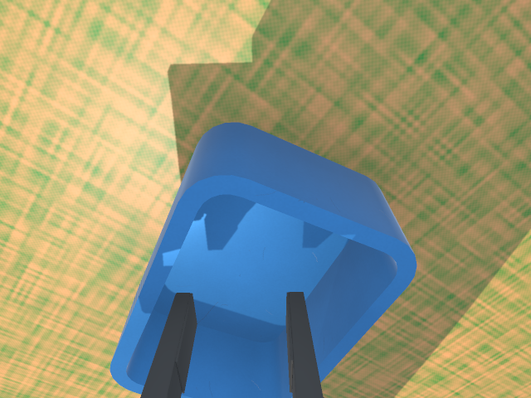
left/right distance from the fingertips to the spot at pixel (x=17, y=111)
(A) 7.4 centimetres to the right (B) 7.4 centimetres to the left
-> (B)
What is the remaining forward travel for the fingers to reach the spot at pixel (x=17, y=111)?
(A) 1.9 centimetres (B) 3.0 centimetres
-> (B)
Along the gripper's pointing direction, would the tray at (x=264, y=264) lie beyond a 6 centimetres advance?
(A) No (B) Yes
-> (A)
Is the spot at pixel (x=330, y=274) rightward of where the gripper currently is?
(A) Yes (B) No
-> (A)
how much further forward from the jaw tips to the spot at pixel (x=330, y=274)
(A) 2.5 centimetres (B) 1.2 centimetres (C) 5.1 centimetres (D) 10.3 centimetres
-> (A)
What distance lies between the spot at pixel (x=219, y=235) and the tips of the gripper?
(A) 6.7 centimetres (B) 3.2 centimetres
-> (B)
